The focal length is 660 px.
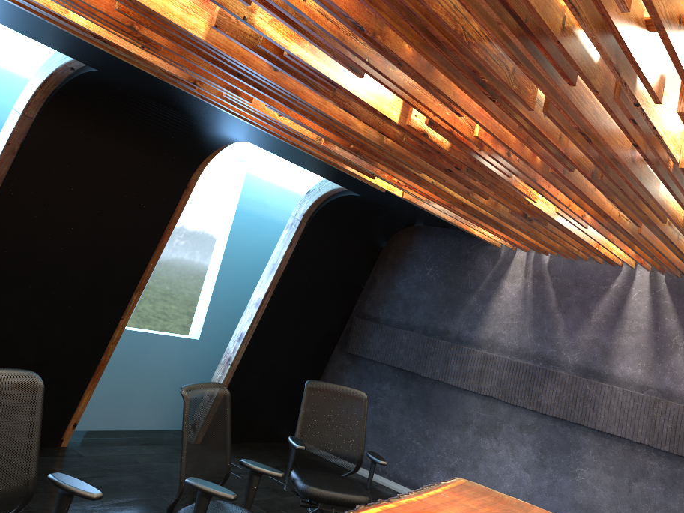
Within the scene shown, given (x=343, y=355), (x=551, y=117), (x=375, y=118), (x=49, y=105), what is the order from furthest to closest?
(x=343, y=355) → (x=49, y=105) → (x=375, y=118) → (x=551, y=117)

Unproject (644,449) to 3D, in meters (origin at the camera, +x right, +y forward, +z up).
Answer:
(2.86, 6.51, -1.80)

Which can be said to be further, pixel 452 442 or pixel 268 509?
pixel 452 442

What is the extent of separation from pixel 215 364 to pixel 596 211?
5.33m

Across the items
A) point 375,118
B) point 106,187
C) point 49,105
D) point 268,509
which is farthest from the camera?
point 268,509

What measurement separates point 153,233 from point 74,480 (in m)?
3.17

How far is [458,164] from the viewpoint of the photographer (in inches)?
166

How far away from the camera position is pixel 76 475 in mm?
5831

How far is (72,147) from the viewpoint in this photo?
17.2 feet

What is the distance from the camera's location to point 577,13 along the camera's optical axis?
6.33 feet

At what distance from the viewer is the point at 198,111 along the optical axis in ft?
16.6

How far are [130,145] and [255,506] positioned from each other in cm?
334

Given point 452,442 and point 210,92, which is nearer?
point 210,92

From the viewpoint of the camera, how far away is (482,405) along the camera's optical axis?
24.8ft

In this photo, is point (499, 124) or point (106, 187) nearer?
point (499, 124)

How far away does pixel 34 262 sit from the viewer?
5.46m

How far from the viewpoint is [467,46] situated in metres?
2.38

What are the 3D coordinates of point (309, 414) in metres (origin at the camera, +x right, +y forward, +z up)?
(-0.26, 5.53, -1.24)

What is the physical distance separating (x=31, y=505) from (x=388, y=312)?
4573 millimetres

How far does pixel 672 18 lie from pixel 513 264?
5.79m

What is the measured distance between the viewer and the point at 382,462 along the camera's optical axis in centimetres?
530

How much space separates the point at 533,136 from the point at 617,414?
4.37 m

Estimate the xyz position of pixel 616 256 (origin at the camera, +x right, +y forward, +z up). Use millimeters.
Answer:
(2605, 6252, -1)
